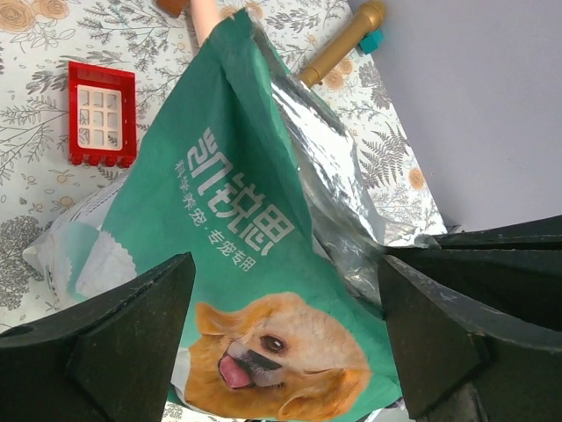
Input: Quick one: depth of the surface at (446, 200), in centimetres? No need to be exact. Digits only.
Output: 74
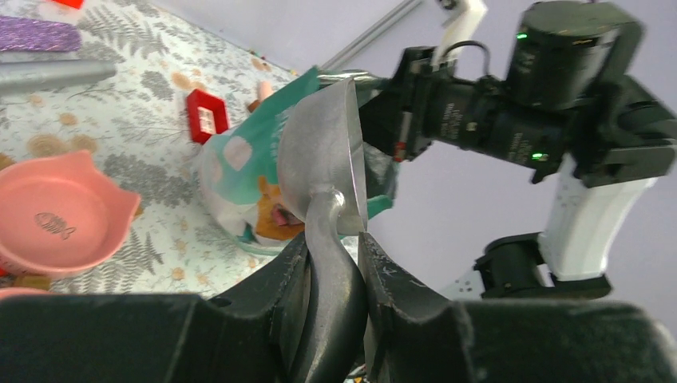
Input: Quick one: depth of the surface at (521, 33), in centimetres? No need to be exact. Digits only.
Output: 23
